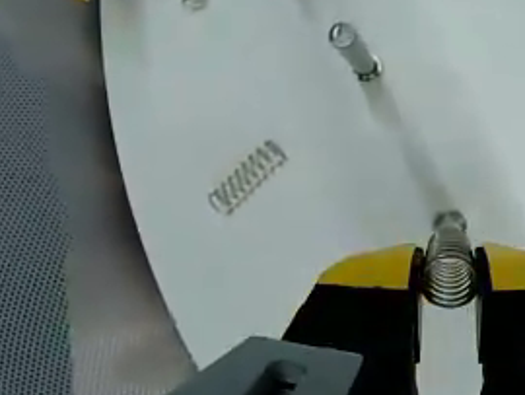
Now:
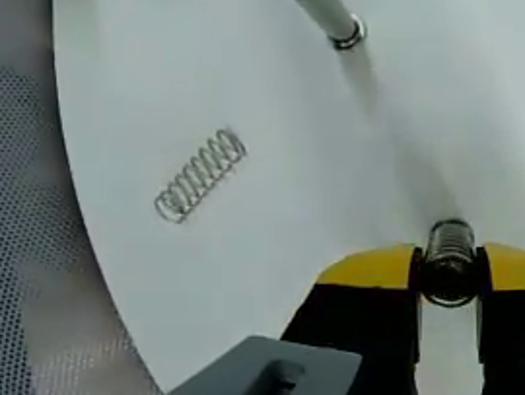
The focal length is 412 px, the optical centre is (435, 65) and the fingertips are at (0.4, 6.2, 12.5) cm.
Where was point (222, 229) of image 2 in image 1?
[265, 219]
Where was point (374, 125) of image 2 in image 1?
[390, 142]
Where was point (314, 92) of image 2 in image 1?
[342, 117]
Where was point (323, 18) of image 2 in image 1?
[352, 57]
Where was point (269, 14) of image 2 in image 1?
[304, 52]
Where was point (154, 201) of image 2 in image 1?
[208, 196]
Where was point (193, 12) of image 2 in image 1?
[240, 46]
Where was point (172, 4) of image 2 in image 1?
[217, 39]
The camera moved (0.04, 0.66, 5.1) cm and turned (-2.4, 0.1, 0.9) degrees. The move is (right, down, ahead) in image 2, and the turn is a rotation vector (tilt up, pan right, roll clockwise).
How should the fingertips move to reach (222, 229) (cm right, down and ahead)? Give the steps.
Same point in image 1: (265, 219)
Lens distortion: too large to triangulate
Estimated depth ≈ 14.9 cm
Right of the camera ≈ -9.1 cm
Down from the camera ≈ 7.0 cm
From the fingertips = (right, down, depth) - fingertips = (-9.1, 7.0, 14.9) - (0.4, 6.2, 12.5) = (-9.5, 0.8, 2.4) cm
Between the fingers? no
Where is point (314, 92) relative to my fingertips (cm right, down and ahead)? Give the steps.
Same point in image 1: (342, 117)
Lens distortion: too large to triangulate
Estimated depth ≈ 16.2 cm
Right of the camera = (x - centre x) · depth / focal length = (314 - 435) · 16.2 / 412 = -4.8 cm
Down from the camera = (y - centre y) · depth / focal length = (92 - 65) · 16.2 / 412 = 1.1 cm
From the fingertips = (right, down, depth) - fingertips = (-4.8, 1.1, 16.2) - (0.4, 6.2, 12.5) = (-5.2, -5.1, 3.7) cm
Between the fingers? no
